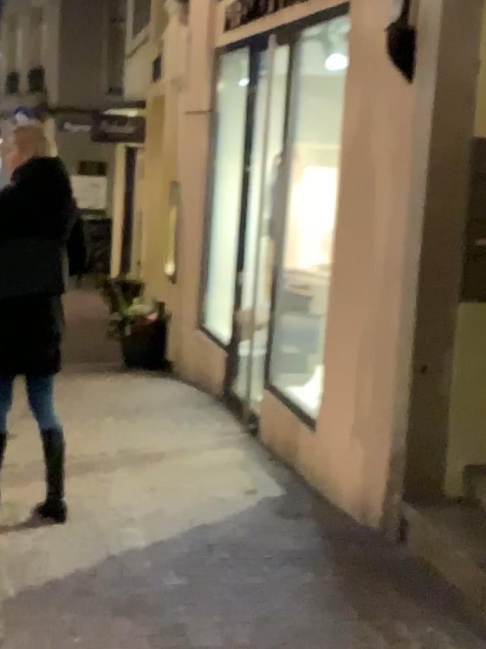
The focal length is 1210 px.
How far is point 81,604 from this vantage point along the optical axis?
4.19 metres

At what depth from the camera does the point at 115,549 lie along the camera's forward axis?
490 cm

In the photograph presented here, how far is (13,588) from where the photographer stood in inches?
170

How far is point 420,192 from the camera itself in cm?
498

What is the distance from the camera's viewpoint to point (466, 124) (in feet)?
16.3
